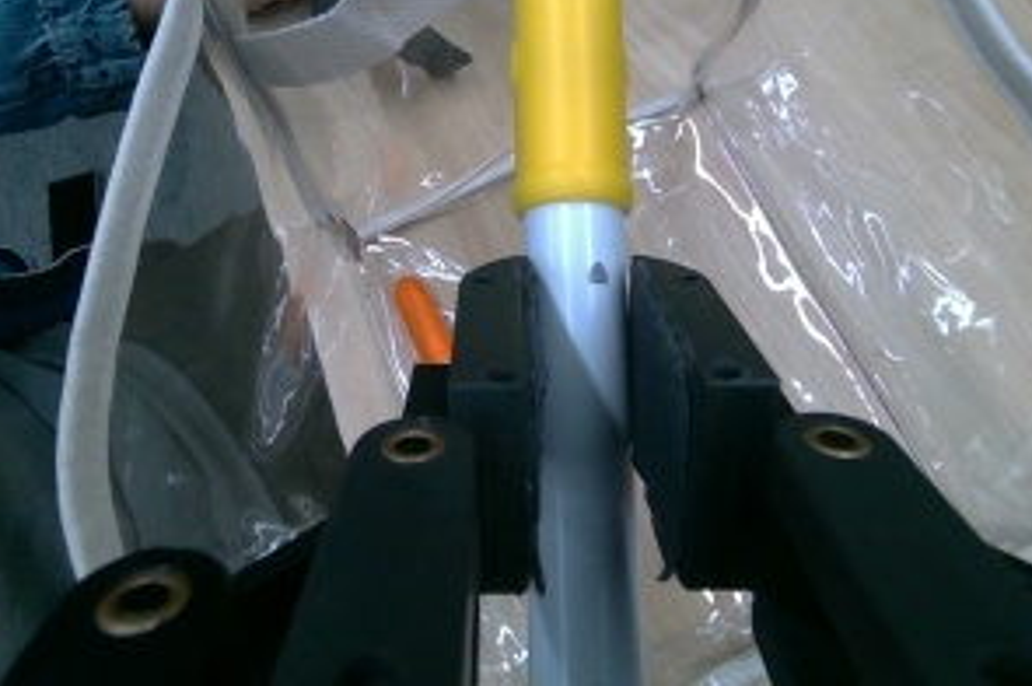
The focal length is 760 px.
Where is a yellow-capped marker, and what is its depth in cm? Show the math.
Position in the image: (571, 75)
Edge pixels: (511, 63), (623, 60)
Size in the image = sqrt((623 - 511)^2 + (63 - 60)^2) = 112 px
Physical size ≈ 1.9 cm
Distance = focal length * physical size / size in the image = 760 * 1.9 / 112 = 12.9 cm
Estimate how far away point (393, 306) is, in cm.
35.6
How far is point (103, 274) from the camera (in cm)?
15.1
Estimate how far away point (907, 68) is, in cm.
38.9
